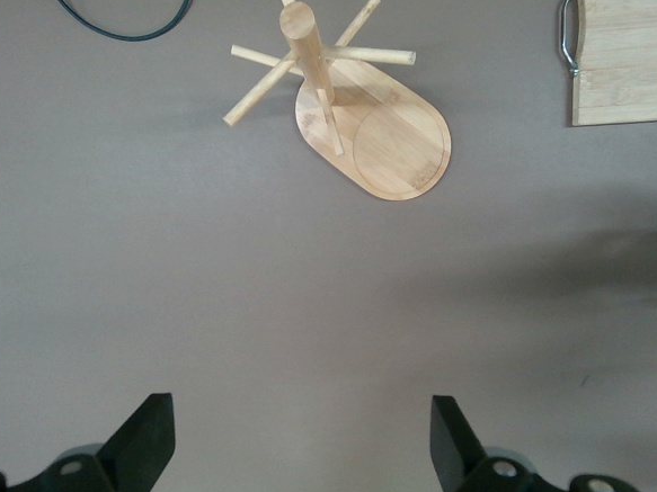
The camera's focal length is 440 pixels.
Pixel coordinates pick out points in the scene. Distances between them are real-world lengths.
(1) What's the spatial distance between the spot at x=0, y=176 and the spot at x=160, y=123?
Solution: approx. 25.0 centimeters
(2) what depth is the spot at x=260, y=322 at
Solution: approx. 63.5 centimeters
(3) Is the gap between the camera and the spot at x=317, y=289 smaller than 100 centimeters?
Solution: yes
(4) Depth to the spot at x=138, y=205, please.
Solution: approx. 62.0 centimeters
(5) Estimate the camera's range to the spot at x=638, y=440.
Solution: approx. 63.0 centimeters
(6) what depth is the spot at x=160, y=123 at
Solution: approx. 60.2 centimeters
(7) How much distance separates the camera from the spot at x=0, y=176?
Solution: approx. 62.4 centimeters
